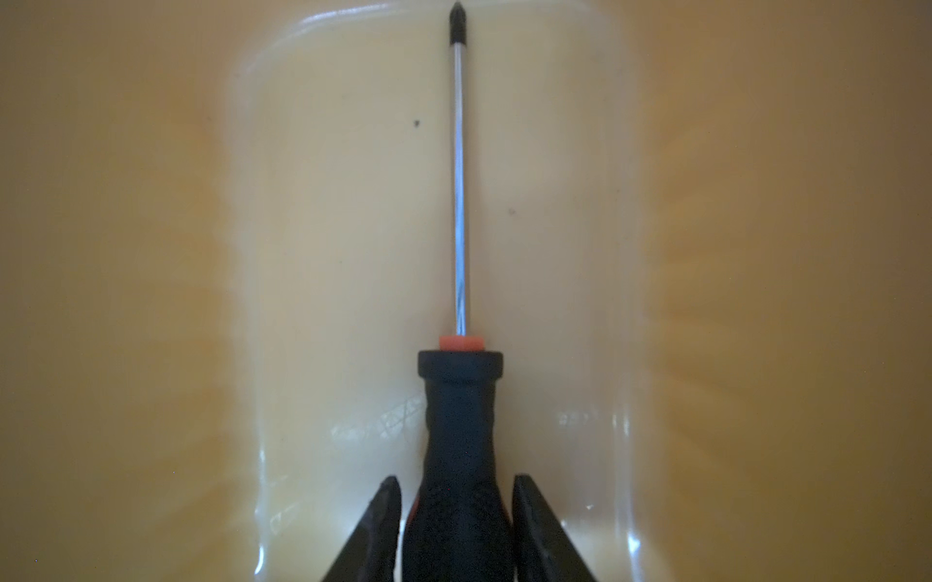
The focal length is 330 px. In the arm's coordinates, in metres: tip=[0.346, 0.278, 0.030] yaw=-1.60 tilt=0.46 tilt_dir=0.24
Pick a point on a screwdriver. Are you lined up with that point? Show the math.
Screwdriver: at (457, 530)
Spot straight below the gripper: (454, 491)
Gap right in the image ≈ 0.003 m
Gap up in the image ≈ 0.000 m
Image right, in the arm's axes = (cos(yaw), sin(yaw)) = (cos(-1.60), sin(-1.60)) = (-0.029, -1.000)
Image up, in the arm's axes = (-sin(yaw), cos(yaw)) = (1.000, -0.029)
Move = gap right × image right + gap up × image up = 0.003 × (-0.029, -1.000) + 0.000 × (1.000, -0.029) = (0.000, -0.003) m
Goal = tip + move = (0.346, 0.278) + (0.000, -0.003) = (0.346, 0.275) m
Distance to move = √(0.000² + (-0.003)²) = 0.003 m
Lined up (within 0.02 m)? 0.003 < 0.02, so yes
